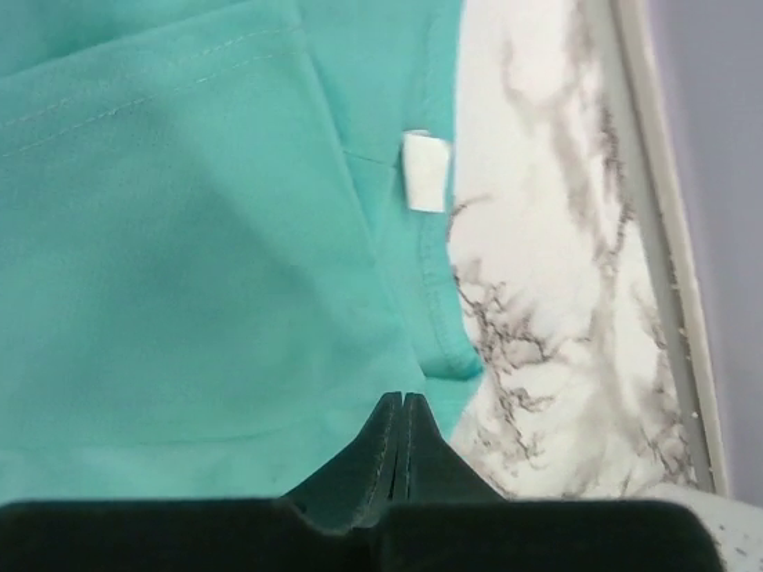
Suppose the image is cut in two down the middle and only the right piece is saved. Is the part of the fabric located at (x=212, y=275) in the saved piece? no
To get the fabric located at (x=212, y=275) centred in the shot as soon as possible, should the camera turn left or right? left
